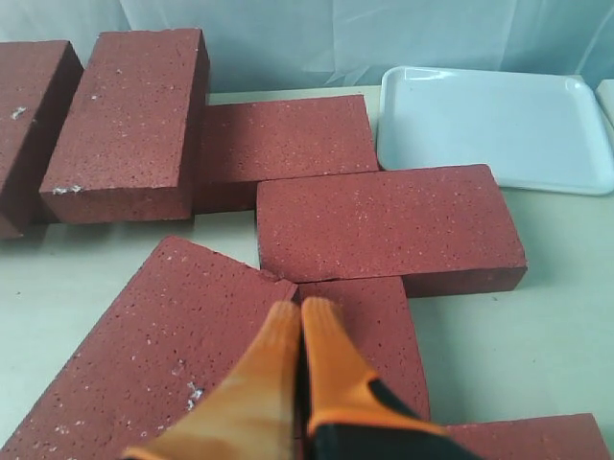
Input: What's the straight distance from the tilted brick seen at (158, 355) over to the flat brick seen at (389, 230)?
1) 110 mm
2) 224 mm
Output: 2) 224 mm
Input: the depth at the flat brick seen at (389, 230)?
1) 1478 mm
2) 801 mm
3) 235 mm
4) 434 mm
Output: 4) 434 mm
Input: what is distance of point (220, 126) to the camera
1) 523 mm
2) 788 mm
Output: 1) 523 mm
Input: what is distance of the white tray seen at (493, 124) to the camera
1) 387 mm
2) 578 mm
Output: 2) 578 mm
Input: If you measured from the camera, would the tilted brick seen at (158, 355) or point (372, 277) be closer?
1) the tilted brick seen at (158, 355)
2) point (372, 277)
Output: 1) the tilted brick seen at (158, 355)
Input: From where this photo was taken, how far away is point (352, 53)?
1) 622 mm
2) 1008 mm
Output: 1) 622 mm
Input: What's the as-the-crow-flies distance from the white tray seen at (493, 124) to point (210, 337)?
1) 431 mm
2) 268 mm
Output: 1) 431 mm
Input: Depth-wise, point (558, 111) or point (210, 337): which comes first?
1) point (210, 337)
2) point (558, 111)
Output: 1) point (210, 337)
